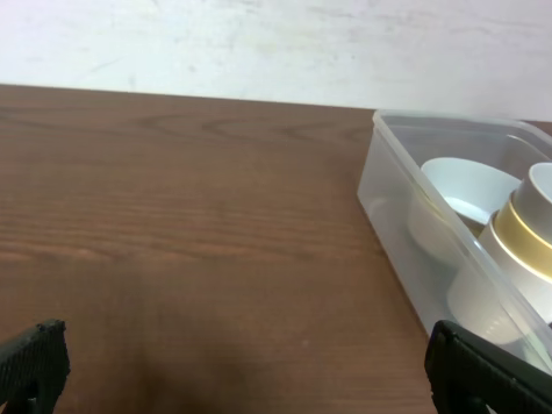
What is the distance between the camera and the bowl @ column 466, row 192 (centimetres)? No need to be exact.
Approximately 41 centimetres
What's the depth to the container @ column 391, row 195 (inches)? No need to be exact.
Approximately 14 inches
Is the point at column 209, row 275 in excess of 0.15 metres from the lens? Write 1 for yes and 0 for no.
1
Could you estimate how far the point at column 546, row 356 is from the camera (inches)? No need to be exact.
Approximately 8 inches
